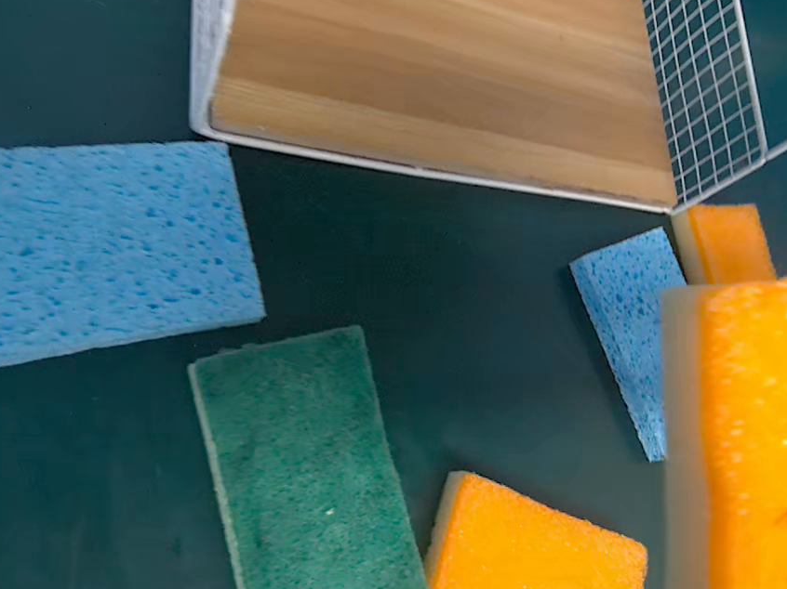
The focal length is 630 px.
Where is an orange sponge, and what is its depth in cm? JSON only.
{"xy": [533, 578], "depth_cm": 28.6}
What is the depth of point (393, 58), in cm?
32.6
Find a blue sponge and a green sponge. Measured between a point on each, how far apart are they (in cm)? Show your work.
Blue sponge: at (43, 249), depth ≈ 22.7 cm
Green sponge: at (328, 569), depth ≈ 24.2 cm
Offset in the image plane ≈ 15.3 cm
Depth offset = 24.2 - 22.7 = 1.5 cm
Straight-line distance = √(offset in the image plane² + depth offset²) = √(15.3² + 1.5²) = 15.4 cm
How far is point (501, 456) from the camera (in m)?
0.313
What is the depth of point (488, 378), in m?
0.319
